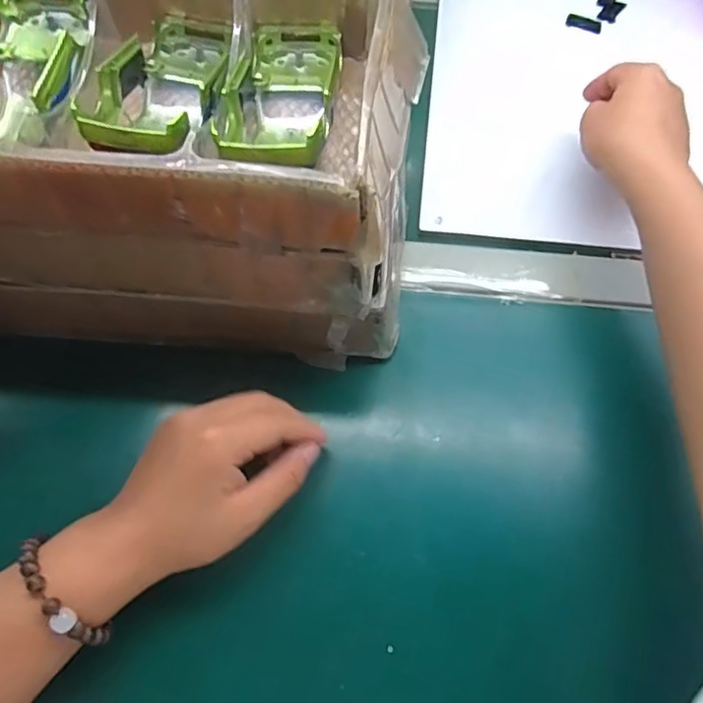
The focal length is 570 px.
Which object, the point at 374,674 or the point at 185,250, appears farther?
the point at 374,674

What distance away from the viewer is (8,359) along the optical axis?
1.467 feet

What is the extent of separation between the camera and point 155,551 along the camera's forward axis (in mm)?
282

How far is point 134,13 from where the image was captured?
0.354 meters

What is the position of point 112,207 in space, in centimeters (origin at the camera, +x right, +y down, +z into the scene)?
(-11.4, -6.9, 27.9)

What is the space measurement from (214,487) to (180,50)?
0.262 metres

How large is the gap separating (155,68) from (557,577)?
0.422 metres

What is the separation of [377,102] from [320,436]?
0.604 ft

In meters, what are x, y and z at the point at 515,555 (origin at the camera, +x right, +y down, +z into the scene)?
(0.122, 0.151, 0.417)

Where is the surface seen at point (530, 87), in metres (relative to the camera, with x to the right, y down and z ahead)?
(0.157, -0.231, 0.490)

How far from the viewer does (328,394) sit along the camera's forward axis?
1.341 feet

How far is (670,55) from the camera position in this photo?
0.519 meters

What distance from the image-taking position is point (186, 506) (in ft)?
0.935

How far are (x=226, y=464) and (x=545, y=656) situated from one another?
0.270m

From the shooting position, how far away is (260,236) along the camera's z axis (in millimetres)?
284

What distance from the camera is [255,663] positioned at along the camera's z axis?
15.72 inches

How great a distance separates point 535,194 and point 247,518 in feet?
1.051

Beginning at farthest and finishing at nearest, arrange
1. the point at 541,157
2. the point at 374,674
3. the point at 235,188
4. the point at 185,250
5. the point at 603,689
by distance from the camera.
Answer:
the point at 541,157 → the point at 374,674 → the point at 603,689 → the point at 185,250 → the point at 235,188

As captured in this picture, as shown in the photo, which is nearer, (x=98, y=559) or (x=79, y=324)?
(x=98, y=559)

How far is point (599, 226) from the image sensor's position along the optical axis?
0.423 meters

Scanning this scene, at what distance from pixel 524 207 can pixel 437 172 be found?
75 mm

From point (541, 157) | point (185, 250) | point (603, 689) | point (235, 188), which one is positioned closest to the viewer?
point (235, 188)
